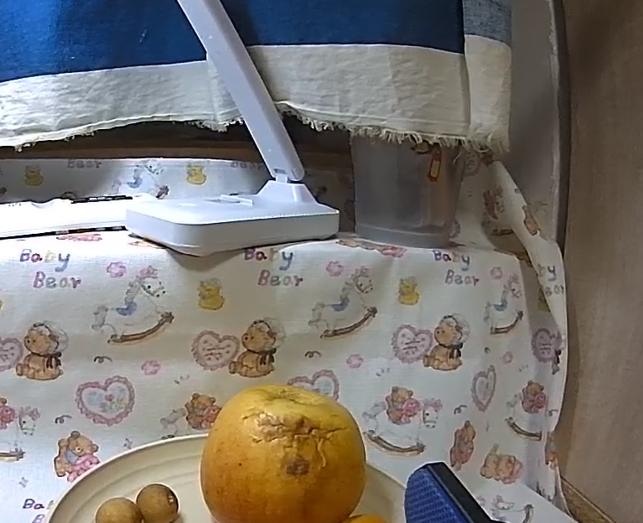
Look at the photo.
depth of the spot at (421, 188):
34.9 cm.
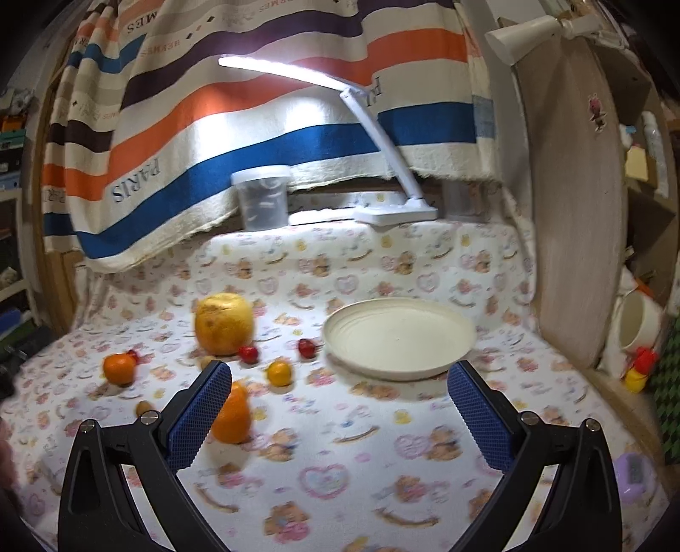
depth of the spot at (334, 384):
25.9 cm.
